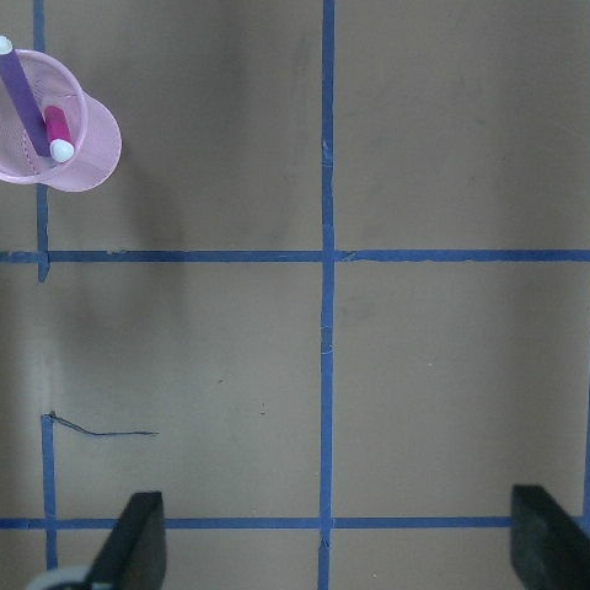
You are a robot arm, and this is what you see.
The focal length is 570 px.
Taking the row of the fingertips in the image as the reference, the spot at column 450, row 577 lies below it.
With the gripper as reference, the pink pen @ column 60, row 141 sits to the left.
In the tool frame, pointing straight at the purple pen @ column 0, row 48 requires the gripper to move up.
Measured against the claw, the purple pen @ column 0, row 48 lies left.
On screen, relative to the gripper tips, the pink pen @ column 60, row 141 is higher.
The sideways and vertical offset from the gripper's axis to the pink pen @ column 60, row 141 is 17.2 cm to the left and 13.7 cm up.
